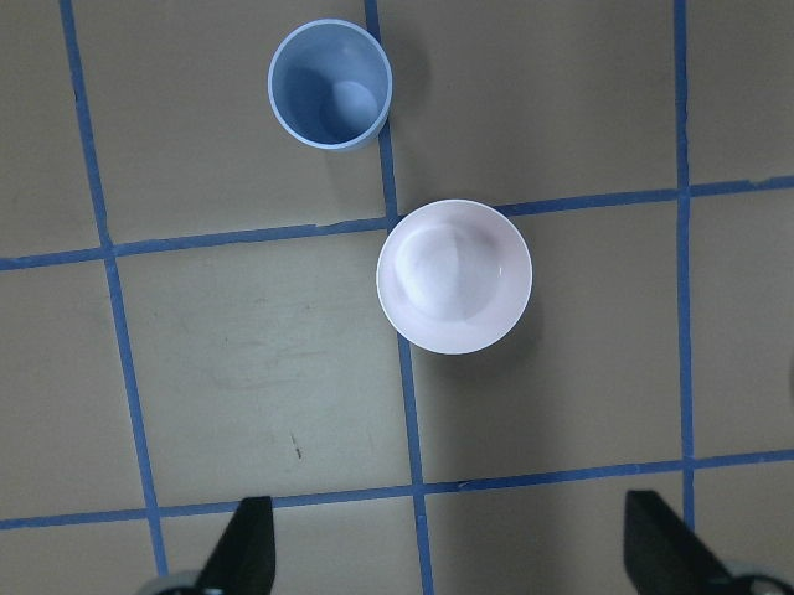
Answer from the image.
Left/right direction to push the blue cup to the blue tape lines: left.
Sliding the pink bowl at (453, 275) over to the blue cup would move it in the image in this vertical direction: up.
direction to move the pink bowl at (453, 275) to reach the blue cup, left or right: left
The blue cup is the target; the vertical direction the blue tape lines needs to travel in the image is up.
